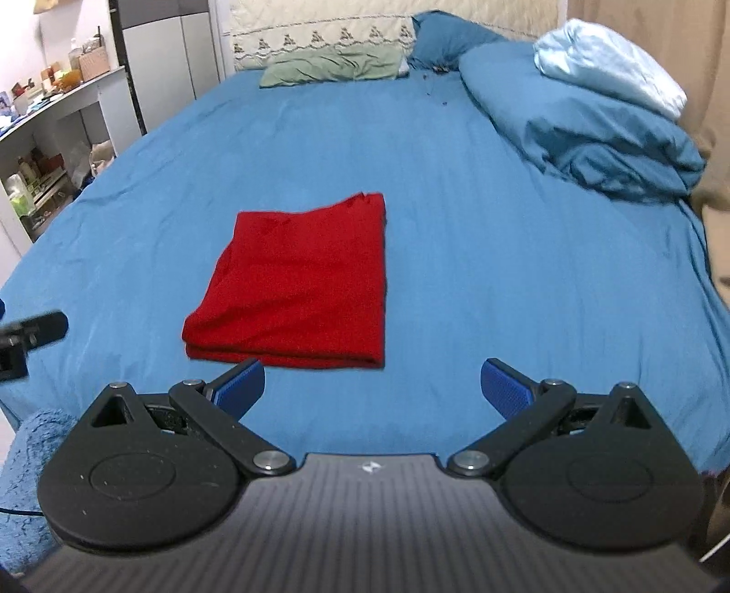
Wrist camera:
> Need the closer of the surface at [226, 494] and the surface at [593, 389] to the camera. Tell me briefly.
That would be the surface at [226, 494].
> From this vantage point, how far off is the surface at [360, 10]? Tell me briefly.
Depth: 122.8 centimeters.
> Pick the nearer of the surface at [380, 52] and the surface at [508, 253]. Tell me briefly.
The surface at [508, 253] is in front.
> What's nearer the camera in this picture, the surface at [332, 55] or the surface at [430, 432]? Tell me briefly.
It's the surface at [430, 432].
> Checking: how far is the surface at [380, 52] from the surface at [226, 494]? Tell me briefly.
Looks like 183.0 centimeters.
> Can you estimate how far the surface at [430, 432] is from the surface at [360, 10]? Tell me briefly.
~181.4 centimeters
